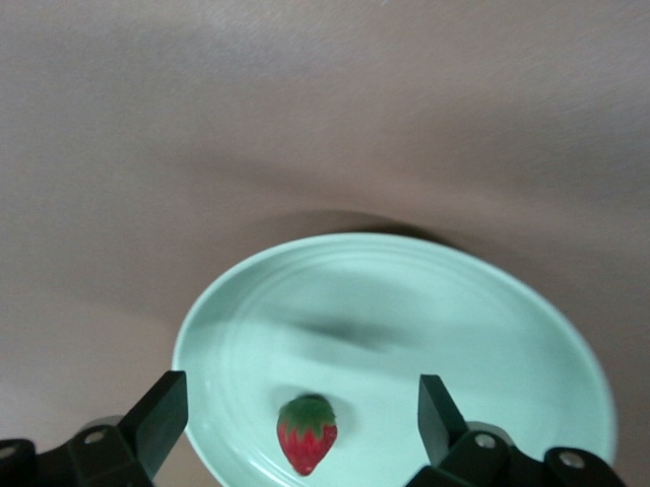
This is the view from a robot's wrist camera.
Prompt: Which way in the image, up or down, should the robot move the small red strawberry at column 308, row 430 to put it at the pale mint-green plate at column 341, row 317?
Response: up

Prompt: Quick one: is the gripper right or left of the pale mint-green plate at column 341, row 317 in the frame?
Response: left

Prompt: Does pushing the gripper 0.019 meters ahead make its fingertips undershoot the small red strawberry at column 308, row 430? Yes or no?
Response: yes

